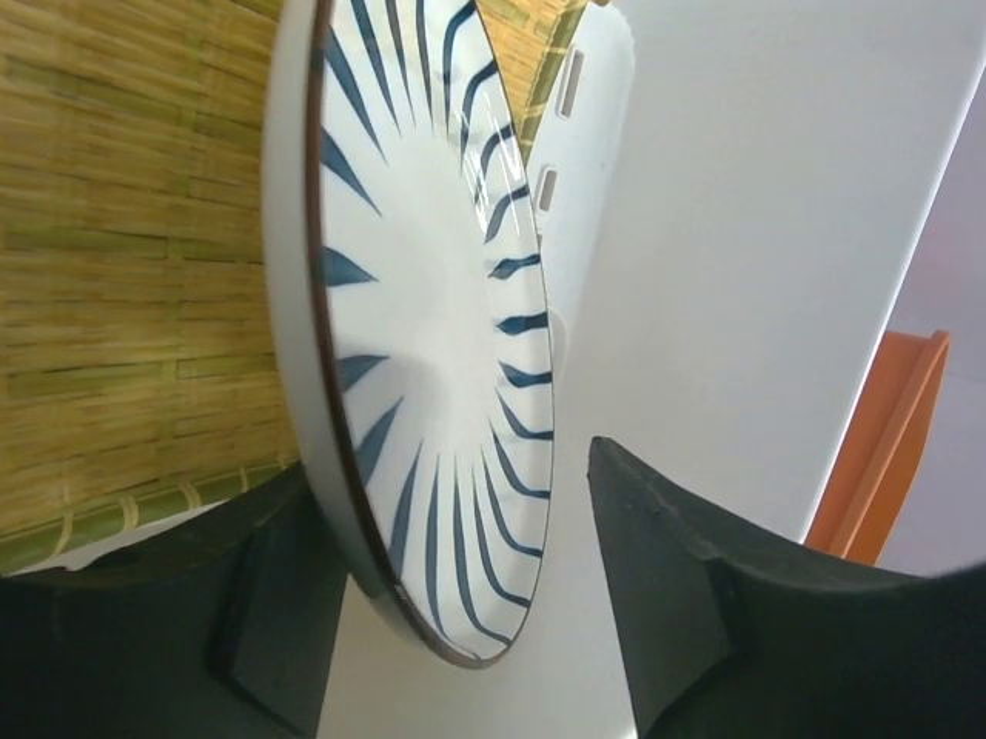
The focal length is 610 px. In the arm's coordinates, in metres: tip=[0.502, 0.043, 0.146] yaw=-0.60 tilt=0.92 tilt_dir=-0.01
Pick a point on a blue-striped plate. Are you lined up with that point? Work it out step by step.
Blue-striped plate: pixel (464, 273)
Where the gripper would land if lowered straight down: (292, 360)
Gap right in the image ~ 0.036 m
Gap up in the image ~ 0.031 m
Image right, in the arm's axes = (cos(yaw), sin(yaw)) = (cos(-0.60), sin(-0.60)) = (0.825, -0.565)
Image up, in the arm's axes = (-sin(yaw), cos(yaw)) = (0.565, 0.825)
Move = gap right * image right + gap up * image up = 0.036 * (0.825, -0.565) + 0.031 * (0.565, 0.825) = (0.047, 0.005) m
New position = tip + move = (0.502, 0.043) + (0.047, 0.005) = (0.549, 0.048) m
Length of the move = sqrt(0.047**2 + 0.005**2) = 0.047 m
Lined up (within 0.02 m)? 0.047 >= 0.02, so no
